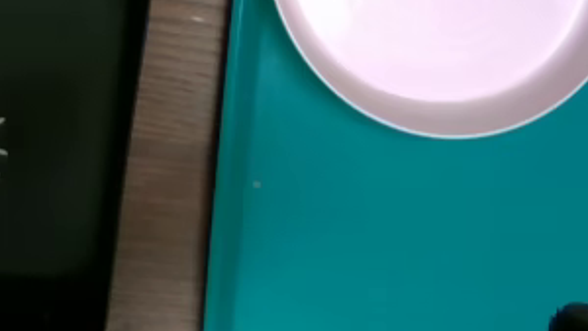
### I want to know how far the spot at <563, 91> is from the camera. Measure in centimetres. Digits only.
31.8

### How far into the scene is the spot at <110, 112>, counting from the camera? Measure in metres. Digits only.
0.290

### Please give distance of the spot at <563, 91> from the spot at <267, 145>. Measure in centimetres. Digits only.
14.7

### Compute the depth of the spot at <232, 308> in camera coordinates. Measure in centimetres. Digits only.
31.9

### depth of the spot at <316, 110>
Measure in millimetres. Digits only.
312

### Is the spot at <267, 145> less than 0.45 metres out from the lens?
Yes

